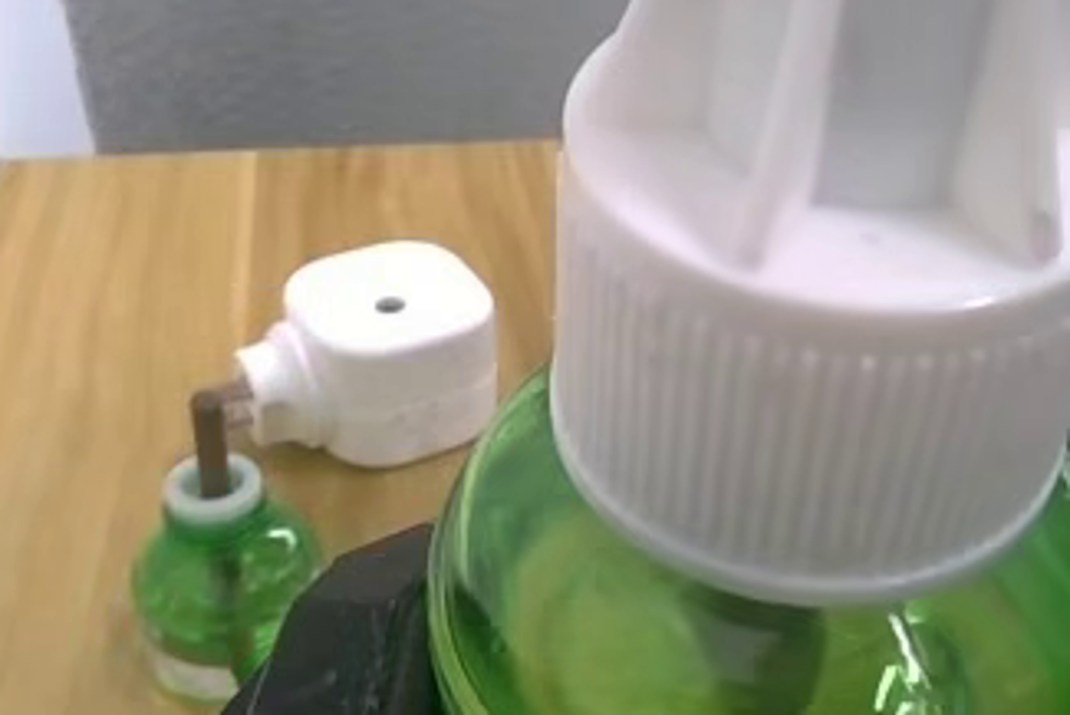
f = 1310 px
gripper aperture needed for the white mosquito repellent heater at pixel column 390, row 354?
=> 6.9cm.
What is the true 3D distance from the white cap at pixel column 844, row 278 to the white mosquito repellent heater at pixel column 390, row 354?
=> 29.7cm.
